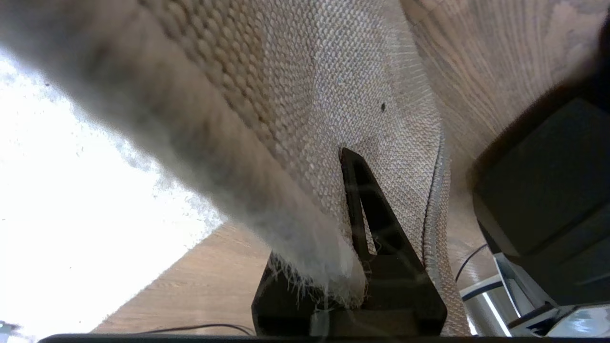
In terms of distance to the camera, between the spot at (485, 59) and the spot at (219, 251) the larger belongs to the spot at (219, 251).
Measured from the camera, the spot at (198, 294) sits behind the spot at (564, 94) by 0.206 meters.
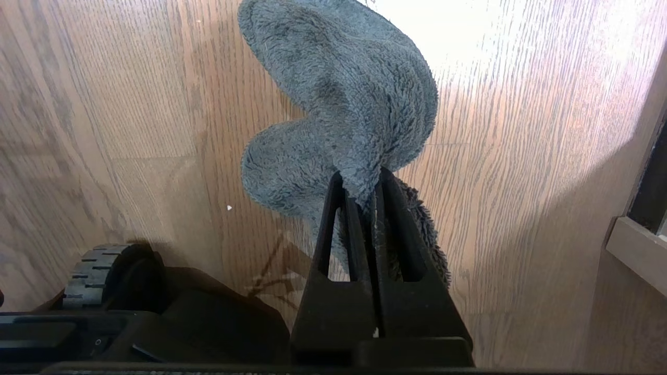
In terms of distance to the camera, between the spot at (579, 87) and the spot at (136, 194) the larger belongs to the spot at (136, 194).
